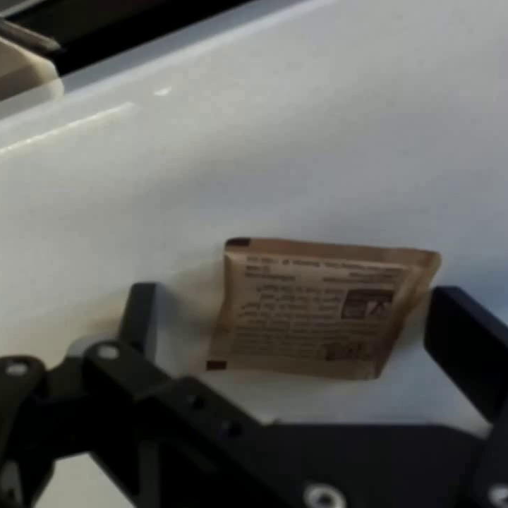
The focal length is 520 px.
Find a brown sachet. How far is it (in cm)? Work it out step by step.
Pixel: (312, 317)
Edge pixels: (222, 302), (409, 316)
Apparent size = sqrt((409 - 222)**2 + (316 - 302)**2) = 188 px
Actual size ~ 5.5 cm
Depth = focal length * actual size / apparent size = 520 * 5.5 / 188 = 15.2 cm
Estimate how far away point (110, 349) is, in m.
0.12
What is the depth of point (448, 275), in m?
0.15
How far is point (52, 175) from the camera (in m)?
0.14
